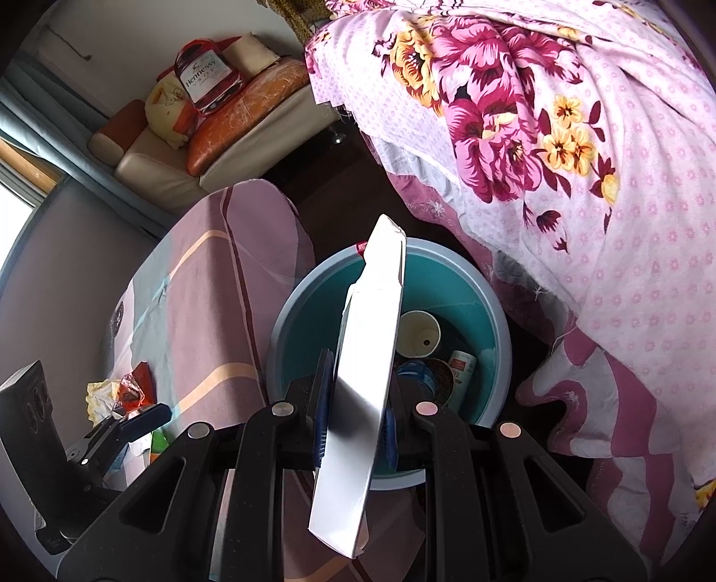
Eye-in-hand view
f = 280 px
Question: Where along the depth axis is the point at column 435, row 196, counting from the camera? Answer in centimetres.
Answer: I'd estimate 46.6 centimeters.

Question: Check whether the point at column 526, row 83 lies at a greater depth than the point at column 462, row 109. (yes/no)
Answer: No

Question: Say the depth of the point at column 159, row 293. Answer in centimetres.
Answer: Looks like 35.7 centimeters.

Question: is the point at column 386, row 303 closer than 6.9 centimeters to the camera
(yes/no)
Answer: No

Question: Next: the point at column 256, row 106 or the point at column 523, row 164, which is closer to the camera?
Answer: the point at column 523, row 164

